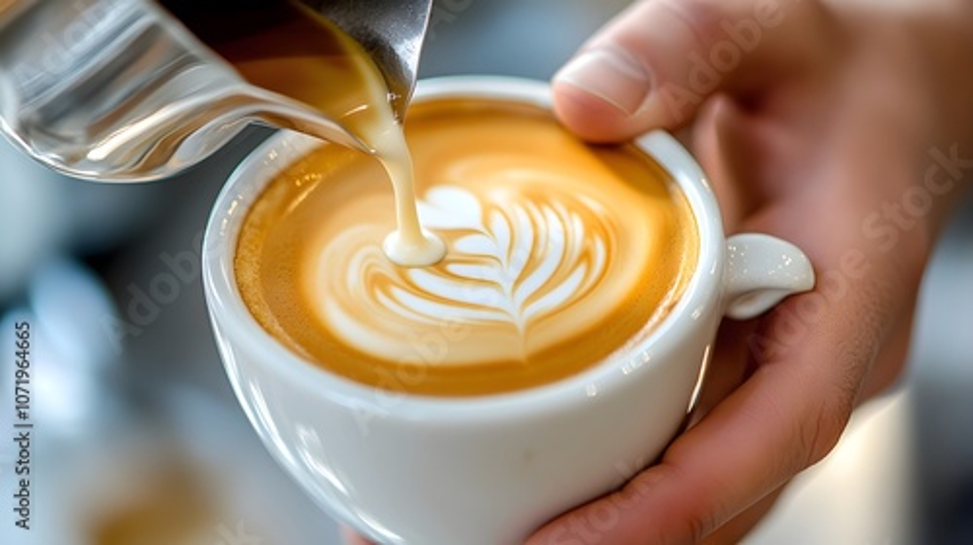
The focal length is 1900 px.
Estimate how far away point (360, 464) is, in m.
0.330
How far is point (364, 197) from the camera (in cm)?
37.6
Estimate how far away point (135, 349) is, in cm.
48.8
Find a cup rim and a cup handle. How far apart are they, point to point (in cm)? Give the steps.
Cup rim: pixel (460, 403), depth ≈ 32.2 cm
Cup handle: pixel (761, 273), depth ≈ 35.9 cm
Gap in the image plane ≈ 6.1 cm
Depth gap = 35.9 - 32.2 = 3.7 cm
Total distance = √(gap in the image plane² + depth gap²) = √(6.1² + 3.7²) = 7.1 cm
